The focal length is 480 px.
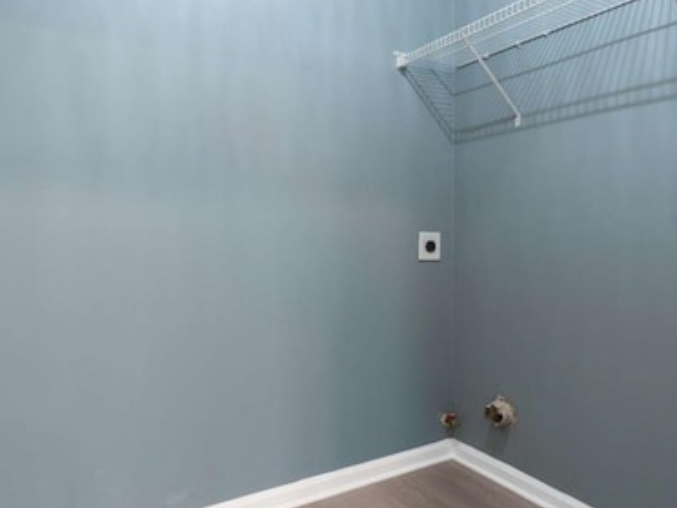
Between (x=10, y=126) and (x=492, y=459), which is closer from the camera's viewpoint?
(x=10, y=126)

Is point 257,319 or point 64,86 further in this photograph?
point 257,319

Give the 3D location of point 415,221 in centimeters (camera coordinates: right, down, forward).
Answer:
(36, -15, 211)

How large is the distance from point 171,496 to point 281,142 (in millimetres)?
1275

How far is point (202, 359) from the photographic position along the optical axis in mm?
1713

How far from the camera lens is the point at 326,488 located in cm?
192

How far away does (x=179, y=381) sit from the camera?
1.68 meters

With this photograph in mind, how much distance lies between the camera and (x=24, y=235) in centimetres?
148

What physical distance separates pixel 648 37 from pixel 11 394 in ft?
7.22

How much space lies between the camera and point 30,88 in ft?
4.78

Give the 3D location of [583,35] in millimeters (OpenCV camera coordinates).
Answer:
(874, -776, 1596)

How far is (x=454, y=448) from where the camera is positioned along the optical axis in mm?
2205

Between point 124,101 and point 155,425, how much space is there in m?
1.06

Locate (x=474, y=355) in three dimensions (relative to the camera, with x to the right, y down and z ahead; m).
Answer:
(0.61, 0.45, 2.10)

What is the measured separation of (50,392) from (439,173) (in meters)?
1.67

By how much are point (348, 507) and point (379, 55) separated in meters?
1.81

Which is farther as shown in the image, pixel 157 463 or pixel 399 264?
pixel 399 264

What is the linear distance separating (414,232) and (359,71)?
72cm

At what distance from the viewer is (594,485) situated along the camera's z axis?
1.61m

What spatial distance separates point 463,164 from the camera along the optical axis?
2.14 metres

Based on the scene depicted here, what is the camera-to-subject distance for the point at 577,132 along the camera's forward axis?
1.62 meters
